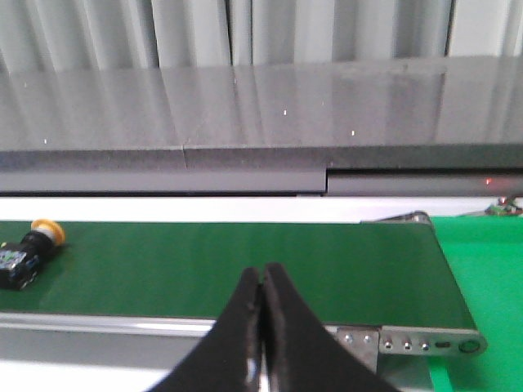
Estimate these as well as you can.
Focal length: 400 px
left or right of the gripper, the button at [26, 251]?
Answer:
left
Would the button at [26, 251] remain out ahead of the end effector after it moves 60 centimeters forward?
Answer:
No.
